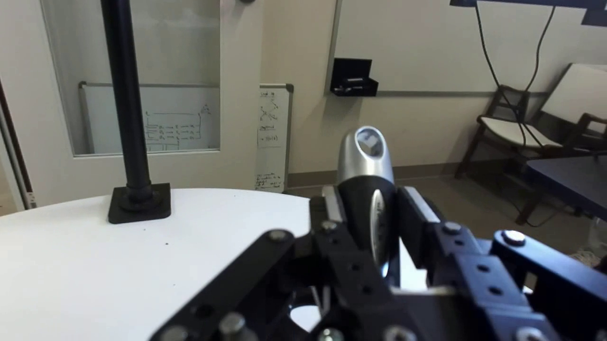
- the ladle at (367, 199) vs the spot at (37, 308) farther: the spot at (37, 308)
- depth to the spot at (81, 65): 1438 millimeters
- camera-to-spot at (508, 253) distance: 116 millimeters
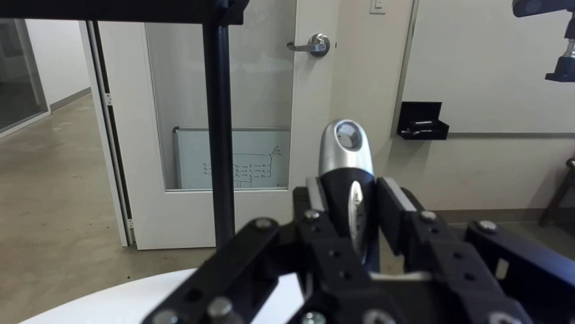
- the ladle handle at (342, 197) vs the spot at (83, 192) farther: the spot at (83, 192)
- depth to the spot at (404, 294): 91 millimeters
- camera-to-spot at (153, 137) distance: 1536 millimeters
